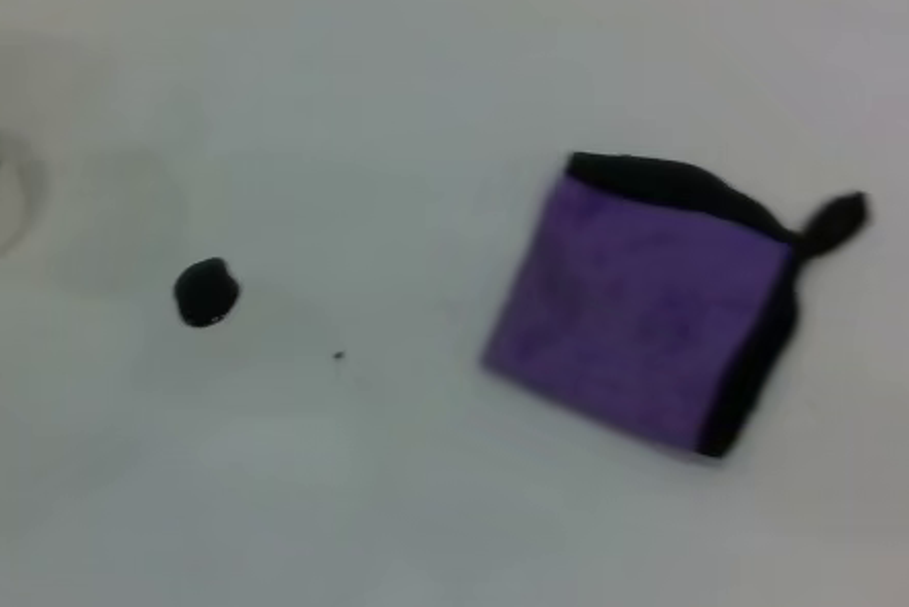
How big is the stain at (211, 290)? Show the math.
Physical span ≈ 3.1 cm
Edge pixels: (177, 308), (236, 278)
Span in pixels = √((236 - 177)² + (308 - 278)²) = 66 px
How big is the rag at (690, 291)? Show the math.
Physical span ≈ 11.9 cm
Edge pixels: (534, 227), (793, 334)
Span in pixels = √((793 - 534)² + (334 - 227)²) = 280 px
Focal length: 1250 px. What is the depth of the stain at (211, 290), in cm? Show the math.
Distance from the camera = focal length · physical span / span in pixels = 1250 · 3.1 / 66 = 58.7 cm
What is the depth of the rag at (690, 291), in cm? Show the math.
Distance from the camera = focal length · physical span / span in pixels = 1250 · 11.9 / 280 = 53.1 cm
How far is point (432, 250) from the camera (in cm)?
58.1
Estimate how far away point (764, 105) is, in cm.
58.1
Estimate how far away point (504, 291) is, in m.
0.563
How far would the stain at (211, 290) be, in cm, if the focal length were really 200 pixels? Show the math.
Distance from the camera = focal length · physical span / span in pixels = 200 · 3.1 / 66 = 9.4 cm
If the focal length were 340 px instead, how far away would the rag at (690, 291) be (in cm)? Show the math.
Distance from the camera = focal length · physical span / span in pixels = 340 · 11.9 / 280 = 14.4 cm
